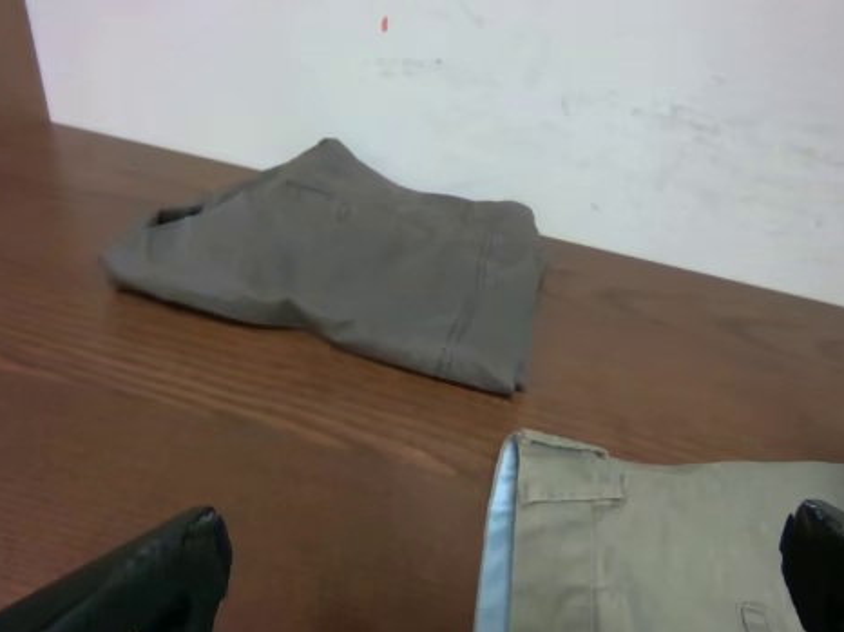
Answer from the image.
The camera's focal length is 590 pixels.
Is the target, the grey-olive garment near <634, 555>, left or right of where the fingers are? right
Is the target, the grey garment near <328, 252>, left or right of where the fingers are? left
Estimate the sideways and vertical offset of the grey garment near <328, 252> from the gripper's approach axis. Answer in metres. left 0.125 m / down 0.062 m
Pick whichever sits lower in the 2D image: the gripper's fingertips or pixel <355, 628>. pixel <355, 628>
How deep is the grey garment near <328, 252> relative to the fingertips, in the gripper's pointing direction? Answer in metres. around 0.322 m
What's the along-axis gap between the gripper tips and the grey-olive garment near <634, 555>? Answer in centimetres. around 13.8 cm
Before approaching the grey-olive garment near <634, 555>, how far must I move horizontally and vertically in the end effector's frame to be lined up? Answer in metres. right 0.063 m / down 0.154 m
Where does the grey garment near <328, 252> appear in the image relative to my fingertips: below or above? above
